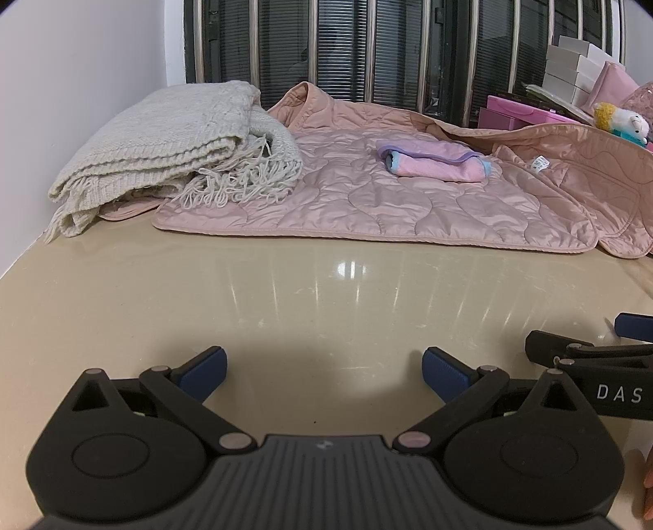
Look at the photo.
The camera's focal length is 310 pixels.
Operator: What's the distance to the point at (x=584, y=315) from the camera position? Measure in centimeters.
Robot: 17.8 centimeters
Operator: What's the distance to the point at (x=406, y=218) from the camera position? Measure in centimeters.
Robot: 27.5 centimeters
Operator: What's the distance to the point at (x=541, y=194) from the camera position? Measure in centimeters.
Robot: 34.6 centimeters
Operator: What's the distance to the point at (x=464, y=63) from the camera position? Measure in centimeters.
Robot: 61.3 centimeters
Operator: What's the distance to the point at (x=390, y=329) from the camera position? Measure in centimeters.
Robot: 17.6 centimeters
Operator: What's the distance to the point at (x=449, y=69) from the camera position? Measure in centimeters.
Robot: 67.6 centimeters
